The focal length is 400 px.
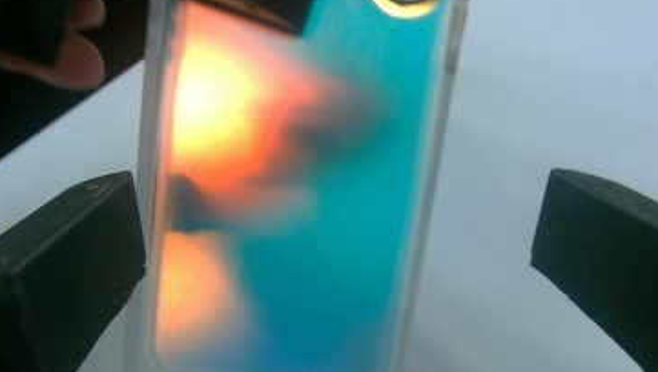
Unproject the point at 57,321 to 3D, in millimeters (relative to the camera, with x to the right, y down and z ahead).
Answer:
(-42, 21, 58)

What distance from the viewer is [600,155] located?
0.196 m

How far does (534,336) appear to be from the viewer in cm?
15.3

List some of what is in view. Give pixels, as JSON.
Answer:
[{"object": "case", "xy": [307, 210]}]

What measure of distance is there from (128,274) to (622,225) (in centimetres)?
9.2

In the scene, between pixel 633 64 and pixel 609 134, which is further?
pixel 633 64

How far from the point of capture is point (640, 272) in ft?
0.222

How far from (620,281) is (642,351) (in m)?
0.011

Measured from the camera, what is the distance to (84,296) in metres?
0.064

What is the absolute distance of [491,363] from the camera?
0.497 ft

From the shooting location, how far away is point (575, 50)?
24.8 cm

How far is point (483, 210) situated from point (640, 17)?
172 mm

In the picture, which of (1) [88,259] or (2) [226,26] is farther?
(2) [226,26]

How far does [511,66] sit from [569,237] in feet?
0.667

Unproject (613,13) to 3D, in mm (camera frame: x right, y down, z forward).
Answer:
(179, -109, 260)

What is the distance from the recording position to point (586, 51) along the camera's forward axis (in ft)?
0.802

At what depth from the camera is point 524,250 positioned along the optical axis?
6.92 inches

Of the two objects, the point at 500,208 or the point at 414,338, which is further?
the point at 500,208
